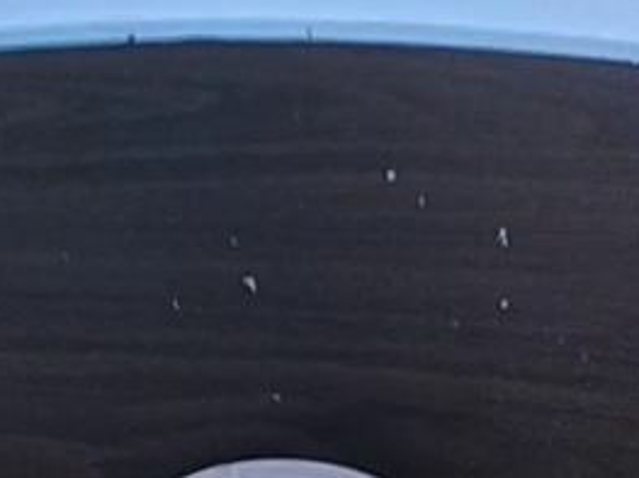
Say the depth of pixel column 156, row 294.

~34.2 cm

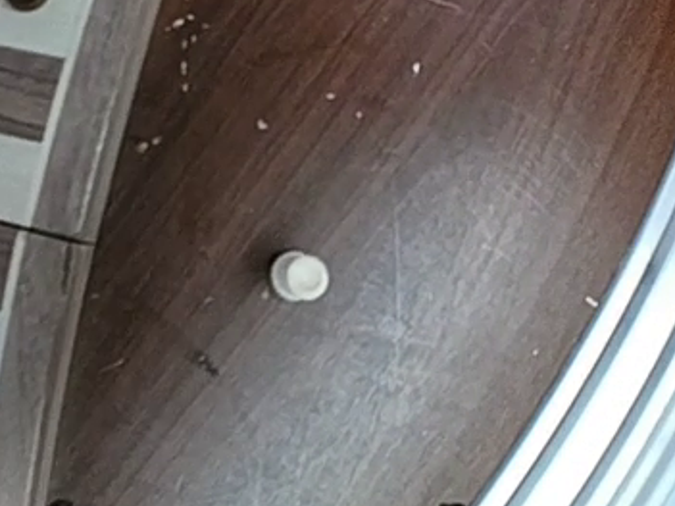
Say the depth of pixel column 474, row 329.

~24.7 cm

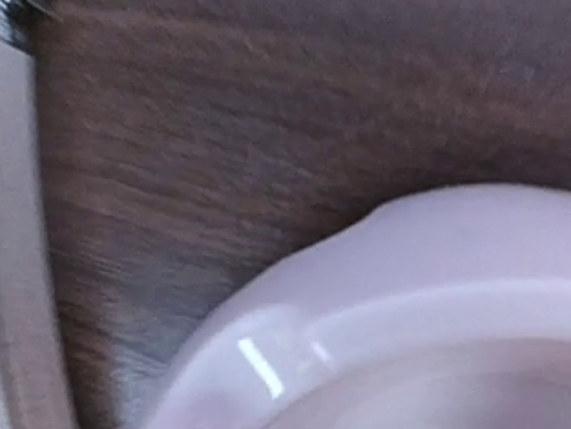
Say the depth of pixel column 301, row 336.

~8.3 cm

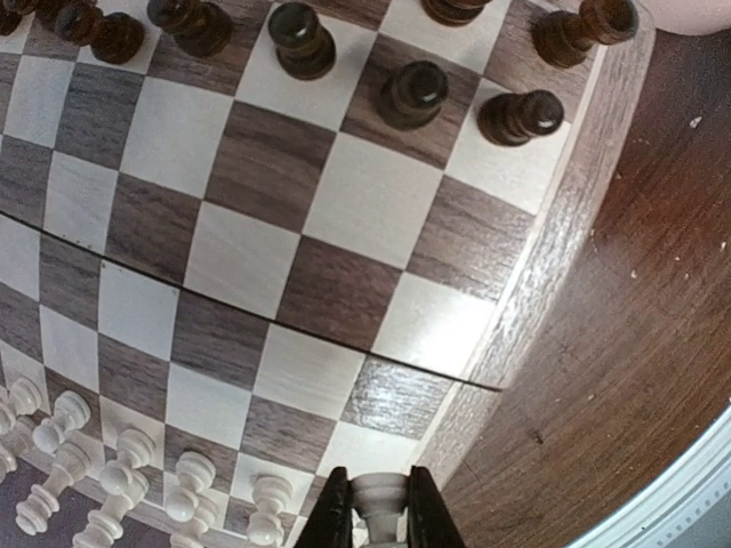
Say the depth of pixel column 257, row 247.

~10.5 cm

